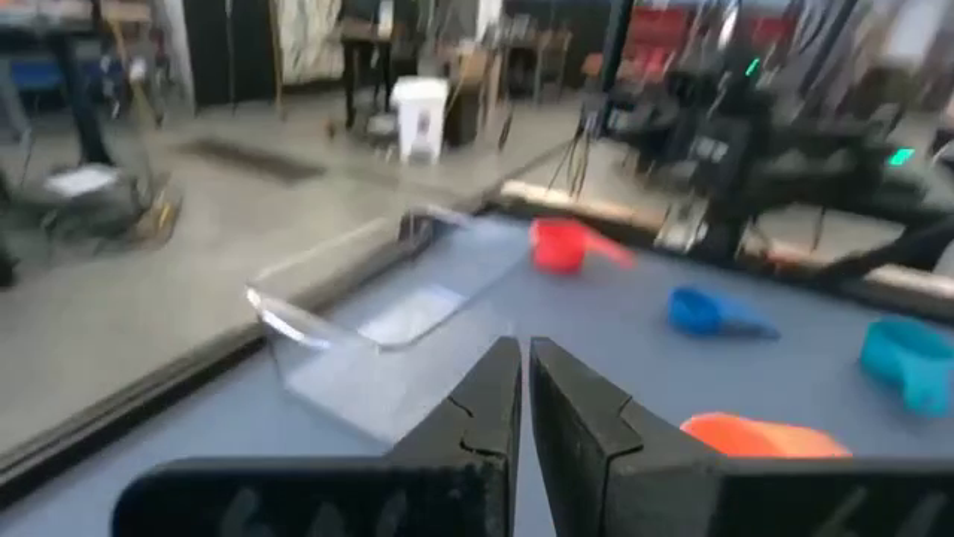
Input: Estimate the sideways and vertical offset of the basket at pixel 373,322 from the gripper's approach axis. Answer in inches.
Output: left 5.1 inches, down 6.8 inches
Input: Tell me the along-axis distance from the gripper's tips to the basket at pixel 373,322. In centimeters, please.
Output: about 37.6 centimeters
